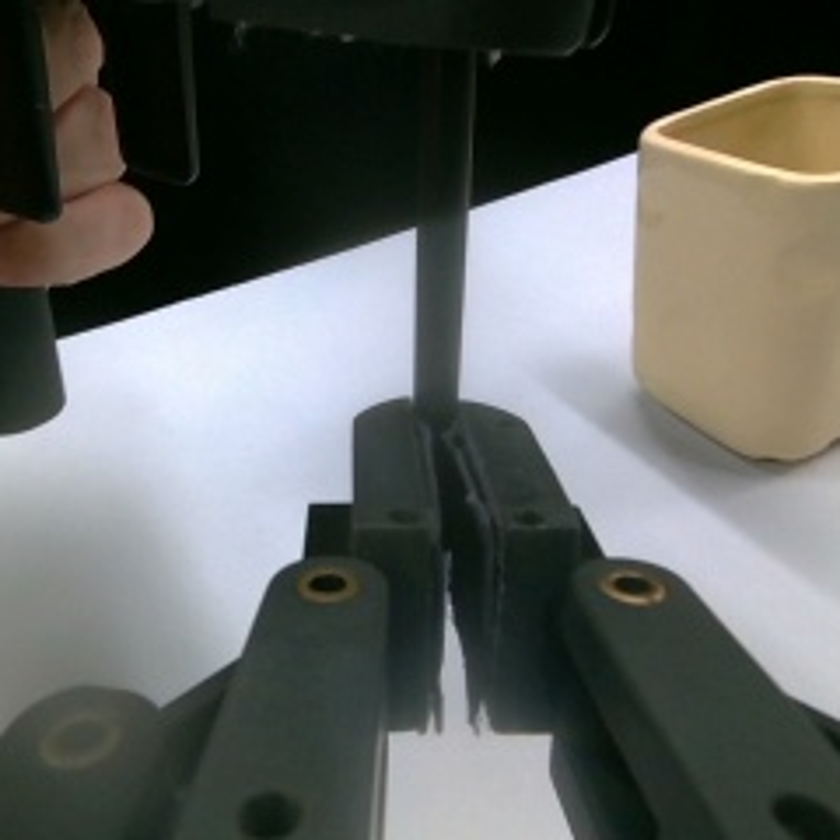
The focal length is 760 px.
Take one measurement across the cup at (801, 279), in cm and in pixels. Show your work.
Real span ≈ 13.7 cm
Edges: (778, 456), (829, 78)
Span in pixels = √((829 - 778)² + (456 - 78)²) = 381 px
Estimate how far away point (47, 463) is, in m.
0.36
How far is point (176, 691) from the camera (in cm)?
24.4
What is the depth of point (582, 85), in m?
0.92
